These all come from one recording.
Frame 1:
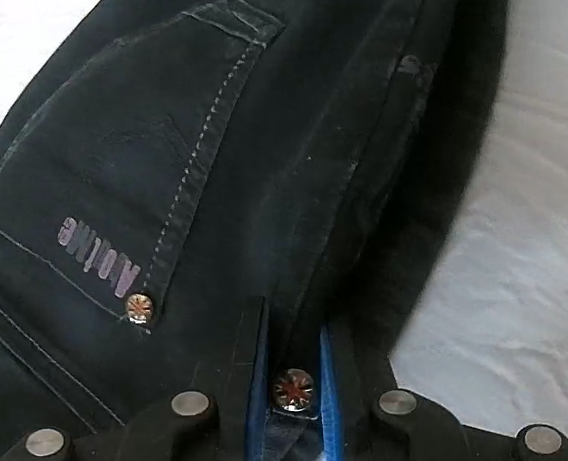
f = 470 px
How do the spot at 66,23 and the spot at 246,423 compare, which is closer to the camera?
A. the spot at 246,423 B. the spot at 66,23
A.
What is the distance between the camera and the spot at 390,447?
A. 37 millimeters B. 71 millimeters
B.
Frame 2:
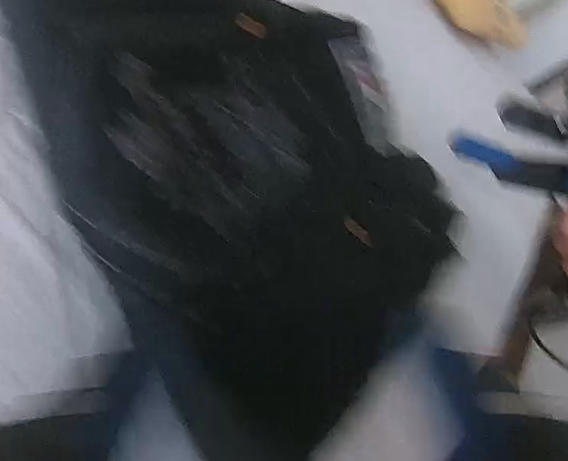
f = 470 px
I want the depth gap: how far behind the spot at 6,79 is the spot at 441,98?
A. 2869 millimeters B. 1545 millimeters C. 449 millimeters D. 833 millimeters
C.
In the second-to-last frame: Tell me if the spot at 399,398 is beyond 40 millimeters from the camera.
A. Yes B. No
A.
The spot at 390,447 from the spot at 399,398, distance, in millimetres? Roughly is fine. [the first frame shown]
10 millimeters.
